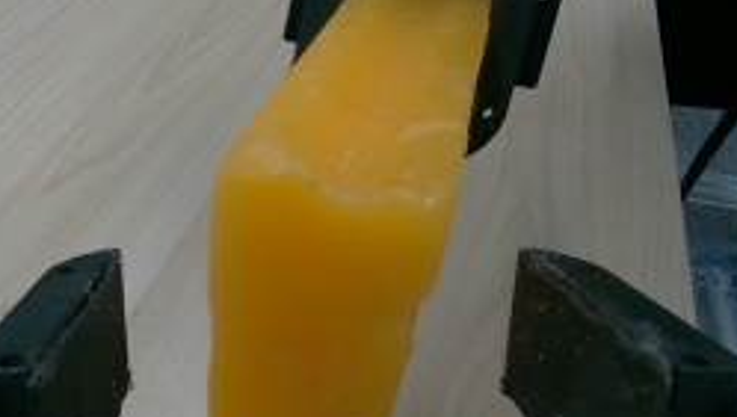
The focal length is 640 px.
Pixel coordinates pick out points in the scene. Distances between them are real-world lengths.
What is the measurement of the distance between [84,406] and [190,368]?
5.70 inches

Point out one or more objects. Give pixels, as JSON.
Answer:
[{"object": "block", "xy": [344, 246]}]

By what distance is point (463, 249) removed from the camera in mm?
265

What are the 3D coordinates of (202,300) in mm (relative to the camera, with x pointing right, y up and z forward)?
(-63, -35, 236)

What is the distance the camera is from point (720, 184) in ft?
3.78

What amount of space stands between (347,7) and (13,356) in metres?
0.09

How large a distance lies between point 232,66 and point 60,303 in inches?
11.92

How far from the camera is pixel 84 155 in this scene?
0.29 meters

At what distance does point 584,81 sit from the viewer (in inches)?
14.52

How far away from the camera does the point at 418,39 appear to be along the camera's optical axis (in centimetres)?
11.8

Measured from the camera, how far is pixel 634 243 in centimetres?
27.7

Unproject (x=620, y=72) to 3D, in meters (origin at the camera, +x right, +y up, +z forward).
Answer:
(0.134, 0.073, 0.378)

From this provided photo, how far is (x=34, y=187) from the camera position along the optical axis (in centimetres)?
27.3

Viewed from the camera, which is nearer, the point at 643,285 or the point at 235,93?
the point at 643,285

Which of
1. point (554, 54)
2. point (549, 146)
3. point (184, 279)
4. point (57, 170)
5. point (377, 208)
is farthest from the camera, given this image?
point (554, 54)

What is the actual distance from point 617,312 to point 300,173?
42 mm

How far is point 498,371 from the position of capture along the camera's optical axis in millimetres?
224

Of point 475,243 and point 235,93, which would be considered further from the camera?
point 235,93
